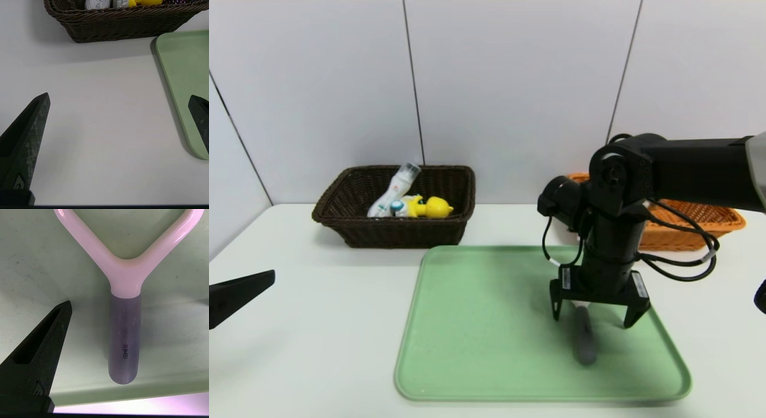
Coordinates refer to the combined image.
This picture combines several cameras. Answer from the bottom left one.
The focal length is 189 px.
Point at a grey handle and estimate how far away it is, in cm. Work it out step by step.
Location: (125, 340)
Endpoints: (109, 338), (139, 339)
Span in the image = √((139 - 109)² + (339 - 338)²) = 30 px
Real span ≈ 2.0 cm
Depth = focal length · real span / span in the image = 189 · 2.0 / 30 = 12.6 cm
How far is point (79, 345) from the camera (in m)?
0.151
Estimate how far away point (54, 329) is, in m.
0.091
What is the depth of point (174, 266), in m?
0.107
